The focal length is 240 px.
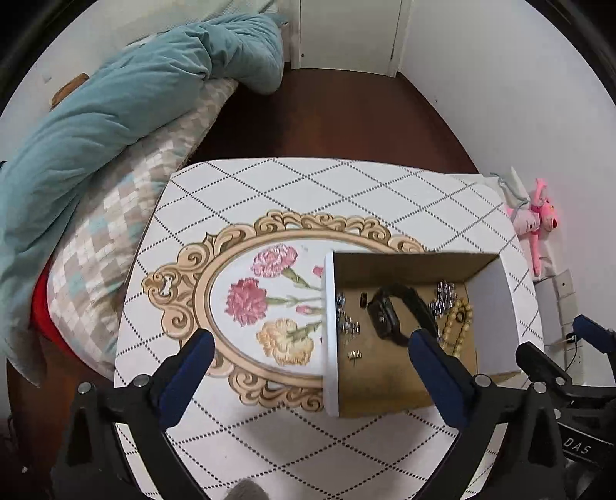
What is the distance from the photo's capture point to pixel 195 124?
0.396 meters

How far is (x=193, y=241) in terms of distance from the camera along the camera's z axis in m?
0.257

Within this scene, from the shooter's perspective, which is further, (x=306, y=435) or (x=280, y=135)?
(x=280, y=135)

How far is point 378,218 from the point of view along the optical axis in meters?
0.276

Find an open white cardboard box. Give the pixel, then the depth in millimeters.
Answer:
(330, 346), 144 millimeters

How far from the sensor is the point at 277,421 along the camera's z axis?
177mm

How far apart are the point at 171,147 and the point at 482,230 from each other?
53.4cm

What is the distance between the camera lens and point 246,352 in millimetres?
205

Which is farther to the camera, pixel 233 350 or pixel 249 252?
pixel 249 252

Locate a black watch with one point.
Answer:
[389, 315]

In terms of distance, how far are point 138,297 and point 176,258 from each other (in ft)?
0.225

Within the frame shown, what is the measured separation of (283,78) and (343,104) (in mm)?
650

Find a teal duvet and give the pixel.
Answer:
(115, 107)

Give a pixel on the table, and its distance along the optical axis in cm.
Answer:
[292, 192], 29.1 cm

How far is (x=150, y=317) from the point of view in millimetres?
213

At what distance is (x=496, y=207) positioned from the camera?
0.301 m

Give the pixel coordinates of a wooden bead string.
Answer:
[456, 327]

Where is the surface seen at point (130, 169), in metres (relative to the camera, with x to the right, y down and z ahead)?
(-0.299, -0.154, 0.287)

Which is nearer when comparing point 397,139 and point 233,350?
point 233,350

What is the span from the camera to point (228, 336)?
0.693 feet

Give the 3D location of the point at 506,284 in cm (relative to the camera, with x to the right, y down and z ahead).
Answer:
(18.7, 2.2, 16.8)

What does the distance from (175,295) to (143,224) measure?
144mm
